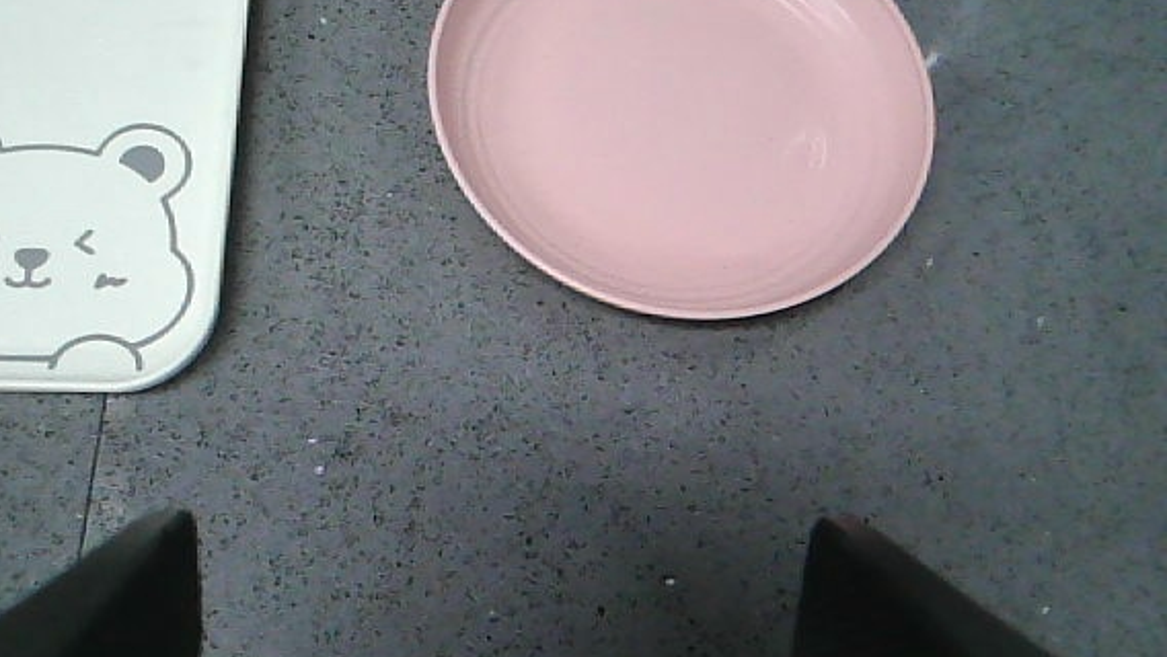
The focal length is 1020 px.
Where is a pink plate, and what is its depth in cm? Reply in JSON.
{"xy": [681, 95], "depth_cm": 42.6}
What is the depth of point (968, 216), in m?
0.422
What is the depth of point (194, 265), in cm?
38.2
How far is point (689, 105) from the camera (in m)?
0.424
